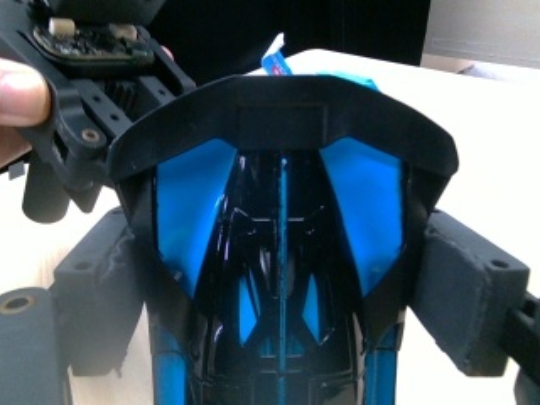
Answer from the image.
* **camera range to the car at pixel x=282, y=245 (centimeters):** 7.6
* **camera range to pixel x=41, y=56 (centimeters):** 11.6
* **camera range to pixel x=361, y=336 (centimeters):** 8.1
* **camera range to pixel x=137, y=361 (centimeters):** 21.9
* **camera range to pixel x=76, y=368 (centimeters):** 6.7
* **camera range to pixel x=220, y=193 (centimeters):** 7.3
